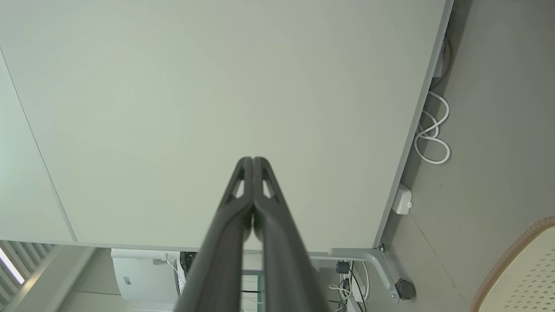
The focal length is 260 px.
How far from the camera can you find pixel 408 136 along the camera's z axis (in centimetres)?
78.6

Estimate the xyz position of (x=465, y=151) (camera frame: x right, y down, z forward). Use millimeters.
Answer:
(473, -13, 668)

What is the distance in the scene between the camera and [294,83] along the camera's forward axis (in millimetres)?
686

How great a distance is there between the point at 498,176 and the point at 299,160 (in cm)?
47.4

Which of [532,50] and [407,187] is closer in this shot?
[532,50]

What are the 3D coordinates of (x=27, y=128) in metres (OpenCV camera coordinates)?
(-0.775, -0.086, 0.705)

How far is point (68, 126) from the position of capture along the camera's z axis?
2.317 feet

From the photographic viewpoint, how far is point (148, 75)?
0.649 metres

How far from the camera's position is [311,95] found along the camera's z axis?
27.75 inches

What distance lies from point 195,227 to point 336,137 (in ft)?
1.959

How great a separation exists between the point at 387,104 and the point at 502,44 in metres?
0.266

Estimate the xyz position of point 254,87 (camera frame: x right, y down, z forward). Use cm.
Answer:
(-6.3, -18.7, 68.4)

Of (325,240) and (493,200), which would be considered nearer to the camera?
(493,200)

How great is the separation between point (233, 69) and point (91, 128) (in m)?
0.472

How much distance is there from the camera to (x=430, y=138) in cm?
79.4

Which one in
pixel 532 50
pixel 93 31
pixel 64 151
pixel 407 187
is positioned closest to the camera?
pixel 532 50

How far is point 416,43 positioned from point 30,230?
58.46 inches

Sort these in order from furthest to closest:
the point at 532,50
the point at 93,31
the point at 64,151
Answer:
the point at 64,151
the point at 93,31
the point at 532,50

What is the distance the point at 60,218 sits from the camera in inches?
34.99

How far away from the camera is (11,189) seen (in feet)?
2.669

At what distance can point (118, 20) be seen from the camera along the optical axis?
576 millimetres

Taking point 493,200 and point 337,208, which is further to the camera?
point 337,208

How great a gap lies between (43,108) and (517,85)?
1183mm
